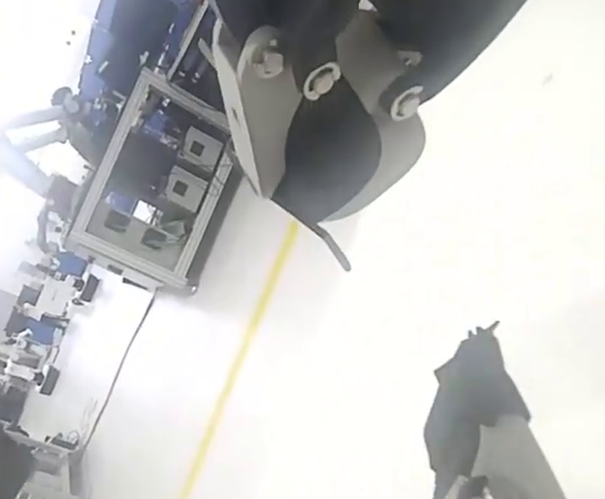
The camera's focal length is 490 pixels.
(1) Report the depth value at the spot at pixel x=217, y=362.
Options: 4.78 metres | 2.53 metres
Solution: 2.53 metres
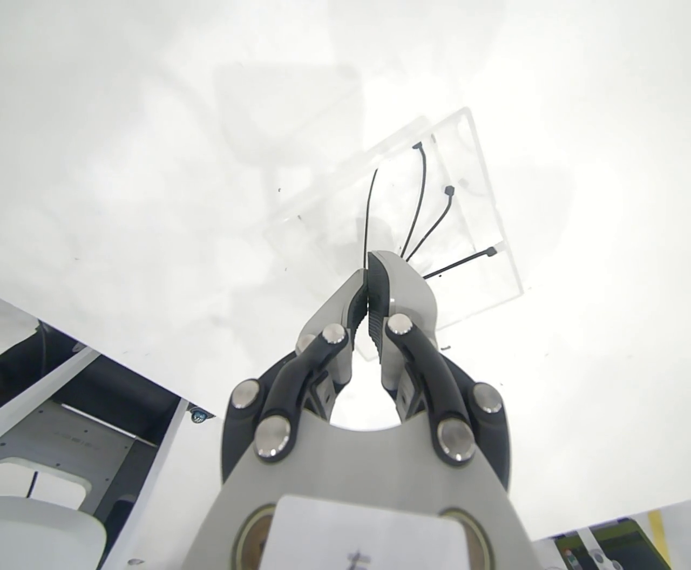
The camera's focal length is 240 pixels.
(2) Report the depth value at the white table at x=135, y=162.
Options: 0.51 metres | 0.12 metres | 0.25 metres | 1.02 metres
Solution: 0.12 metres
